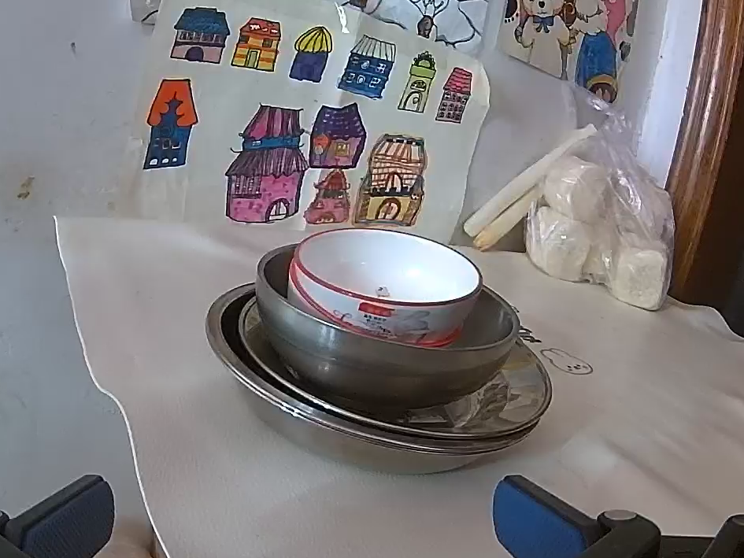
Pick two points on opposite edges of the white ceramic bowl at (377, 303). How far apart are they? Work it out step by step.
Actual span ≈ 8.1 cm
Edge pixels: (292, 261), (472, 304)
Span in pixels = √((472 - 292)² + (304 - 261)²) = 185 px
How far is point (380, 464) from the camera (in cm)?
23.3
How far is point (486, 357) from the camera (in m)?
0.238
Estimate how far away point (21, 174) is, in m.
0.429
